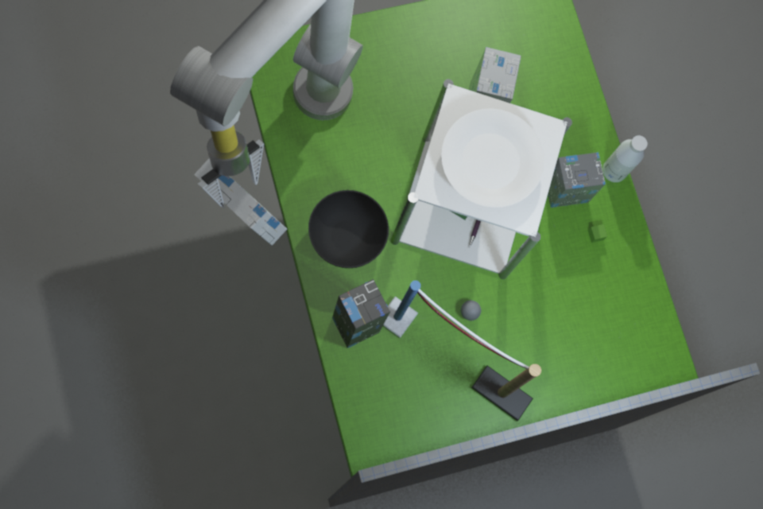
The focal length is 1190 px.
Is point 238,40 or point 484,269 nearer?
point 238,40

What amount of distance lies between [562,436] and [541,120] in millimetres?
675

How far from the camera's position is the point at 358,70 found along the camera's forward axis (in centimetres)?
239.1

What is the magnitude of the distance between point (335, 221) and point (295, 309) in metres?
0.631

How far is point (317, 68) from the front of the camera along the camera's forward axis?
2.162 metres

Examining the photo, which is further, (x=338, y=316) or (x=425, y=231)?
(x=425, y=231)

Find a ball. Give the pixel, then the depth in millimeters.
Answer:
[470, 310], 2249 millimeters

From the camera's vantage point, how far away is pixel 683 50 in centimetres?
317.4

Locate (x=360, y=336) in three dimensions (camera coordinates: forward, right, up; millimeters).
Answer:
(2181, -39, -151)

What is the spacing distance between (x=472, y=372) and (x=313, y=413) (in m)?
0.679

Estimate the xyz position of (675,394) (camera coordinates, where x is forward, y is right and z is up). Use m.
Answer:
(2.039, 0.506, -0.240)

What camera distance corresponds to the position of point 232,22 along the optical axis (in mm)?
3061

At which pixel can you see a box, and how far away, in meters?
[360, 313], 2.065 meters

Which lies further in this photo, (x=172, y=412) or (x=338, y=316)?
(x=172, y=412)

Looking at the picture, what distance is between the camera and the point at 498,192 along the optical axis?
2.047m

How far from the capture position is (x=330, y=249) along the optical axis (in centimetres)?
228.5

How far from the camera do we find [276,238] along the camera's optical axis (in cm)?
214.5

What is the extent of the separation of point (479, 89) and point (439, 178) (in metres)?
0.259

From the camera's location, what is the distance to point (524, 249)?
2101mm
